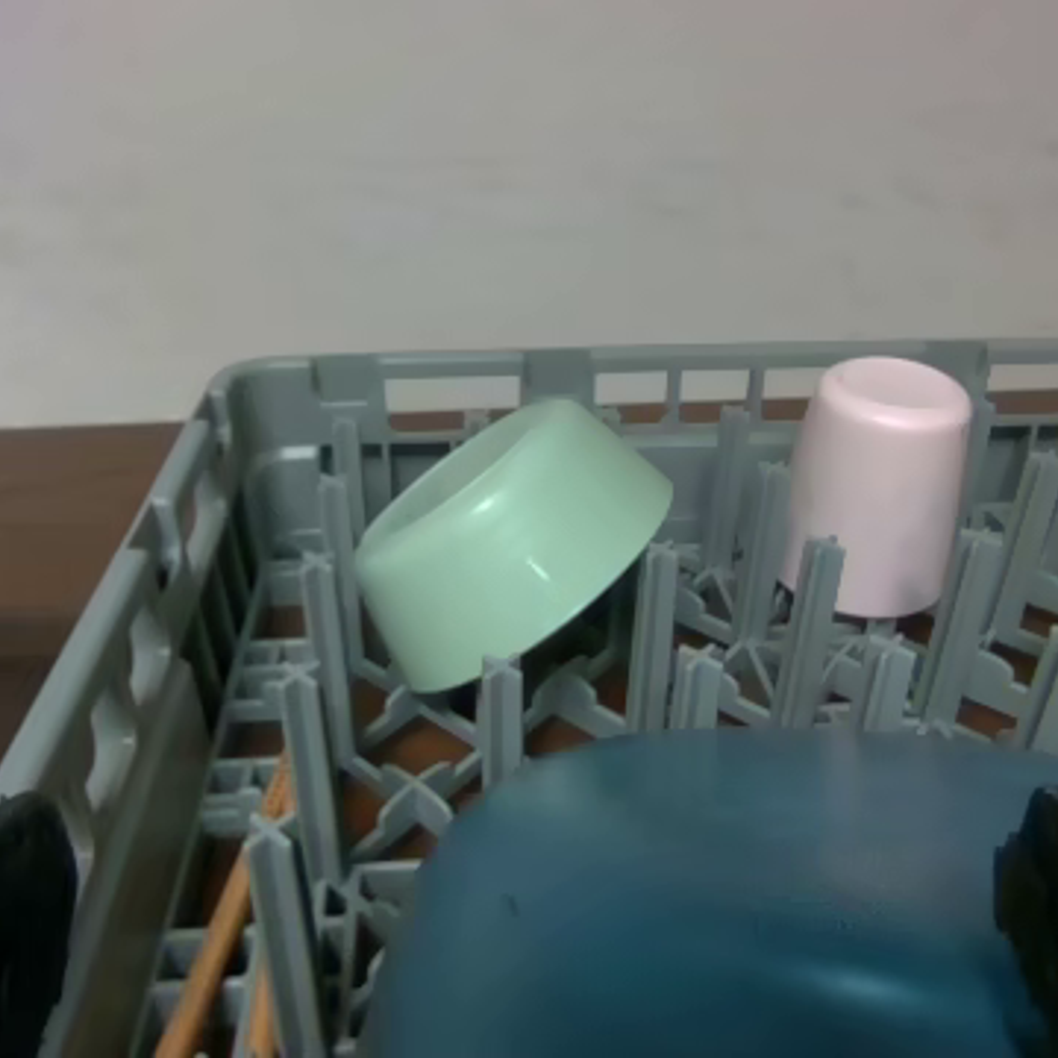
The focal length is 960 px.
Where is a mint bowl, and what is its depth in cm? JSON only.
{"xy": [509, 545], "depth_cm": 27.8}
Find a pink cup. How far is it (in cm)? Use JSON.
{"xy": [883, 483], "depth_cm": 33.5}
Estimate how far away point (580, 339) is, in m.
0.604
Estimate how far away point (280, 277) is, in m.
0.570
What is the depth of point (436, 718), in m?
0.341
